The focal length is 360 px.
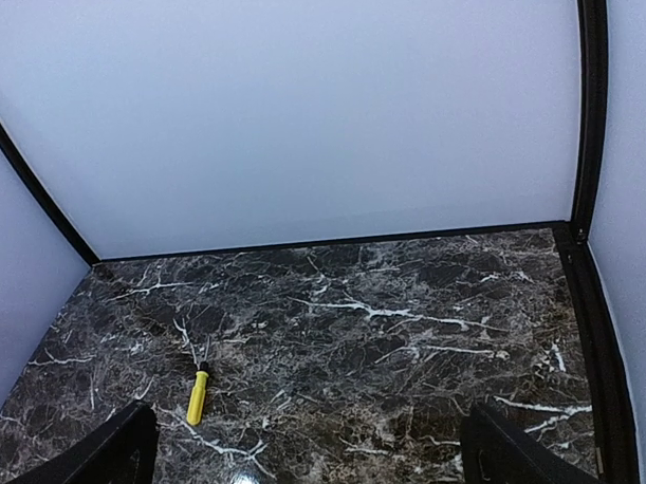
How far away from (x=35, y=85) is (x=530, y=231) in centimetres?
99.1

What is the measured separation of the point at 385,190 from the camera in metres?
0.572

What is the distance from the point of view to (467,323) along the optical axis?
43.3cm

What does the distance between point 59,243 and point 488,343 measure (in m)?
1.058

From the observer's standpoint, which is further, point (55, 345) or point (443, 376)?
point (55, 345)

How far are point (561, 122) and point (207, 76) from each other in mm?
527

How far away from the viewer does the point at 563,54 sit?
0.357 m

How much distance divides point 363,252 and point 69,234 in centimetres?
83.4

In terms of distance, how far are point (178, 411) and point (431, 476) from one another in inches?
14.12

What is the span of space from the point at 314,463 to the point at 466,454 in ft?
1.088

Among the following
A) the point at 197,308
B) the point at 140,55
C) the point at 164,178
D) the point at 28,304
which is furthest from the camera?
the point at 28,304

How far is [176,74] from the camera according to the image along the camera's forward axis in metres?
0.503

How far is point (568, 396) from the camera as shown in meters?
0.314

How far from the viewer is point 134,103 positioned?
552 millimetres

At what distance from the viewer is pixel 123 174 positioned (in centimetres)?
68.1

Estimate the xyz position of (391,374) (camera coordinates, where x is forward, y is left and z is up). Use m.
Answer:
(0.416, -0.084, -0.161)

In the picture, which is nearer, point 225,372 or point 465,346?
point 465,346

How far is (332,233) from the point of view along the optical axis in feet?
2.143

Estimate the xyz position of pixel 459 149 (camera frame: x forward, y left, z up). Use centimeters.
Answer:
(49.3, -20.0, 13.5)

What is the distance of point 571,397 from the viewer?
31.1cm

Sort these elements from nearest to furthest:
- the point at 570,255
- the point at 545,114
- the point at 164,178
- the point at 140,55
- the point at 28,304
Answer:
1. the point at 545,114
2. the point at 570,255
3. the point at 140,55
4. the point at 164,178
5. the point at 28,304

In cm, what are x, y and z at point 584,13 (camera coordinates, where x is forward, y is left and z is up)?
(29.9, -31.9, 27.5)

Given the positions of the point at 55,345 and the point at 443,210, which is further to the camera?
the point at 55,345
